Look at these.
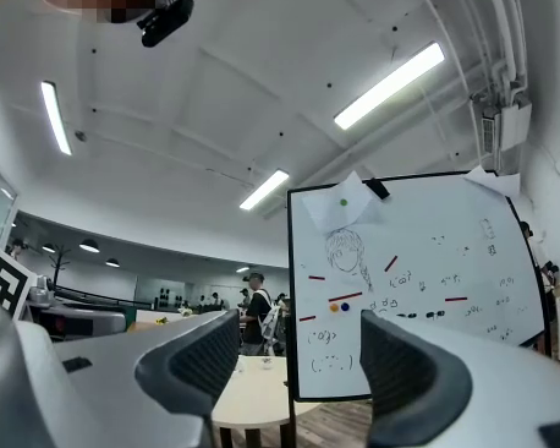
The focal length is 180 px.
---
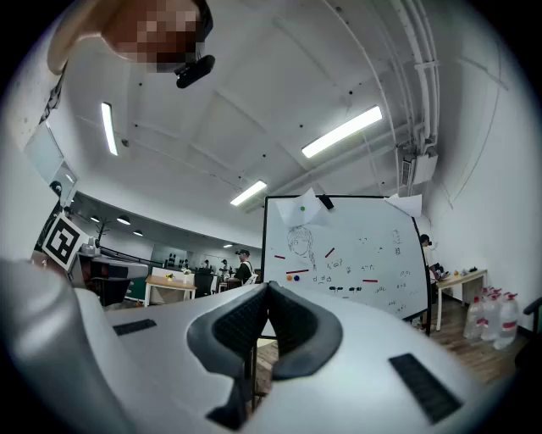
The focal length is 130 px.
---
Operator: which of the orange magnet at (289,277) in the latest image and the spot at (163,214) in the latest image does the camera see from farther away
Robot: the spot at (163,214) in the latest image
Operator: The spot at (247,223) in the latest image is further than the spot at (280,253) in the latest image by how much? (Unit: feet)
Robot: 14.2 feet
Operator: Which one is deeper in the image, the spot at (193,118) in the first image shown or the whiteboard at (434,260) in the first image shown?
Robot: the spot at (193,118) in the first image shown
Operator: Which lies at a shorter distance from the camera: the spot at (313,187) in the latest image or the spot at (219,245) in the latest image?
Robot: the spot at (313,187) in the latest image
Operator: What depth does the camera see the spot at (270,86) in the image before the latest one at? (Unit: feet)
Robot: 6.8 feet
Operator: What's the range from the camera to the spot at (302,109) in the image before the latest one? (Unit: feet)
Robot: 7.7 feet
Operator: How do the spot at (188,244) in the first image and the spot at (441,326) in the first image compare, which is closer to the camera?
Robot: the spot at (441,326) in the first image
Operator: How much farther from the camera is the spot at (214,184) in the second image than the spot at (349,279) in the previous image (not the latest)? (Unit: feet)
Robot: 10.1 feet
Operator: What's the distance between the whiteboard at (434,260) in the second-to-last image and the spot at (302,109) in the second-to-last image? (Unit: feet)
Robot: 8.3 feet
